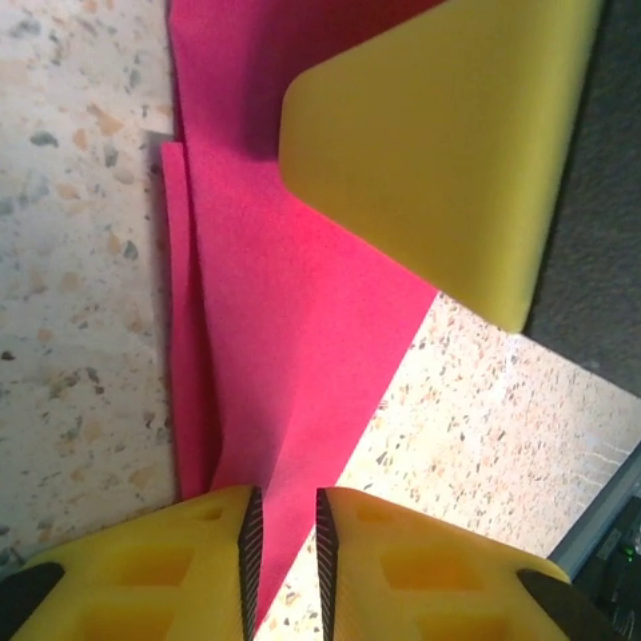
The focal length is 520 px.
> in gripper-cam coordinates, is the pink paper near (282,334) an up move or a down move?
The gripper should go up.
> How much further along its pointing direction must the tool tip go to reach the level of the pink paper near (282,334)?
Looks like 1.4 centimetres.
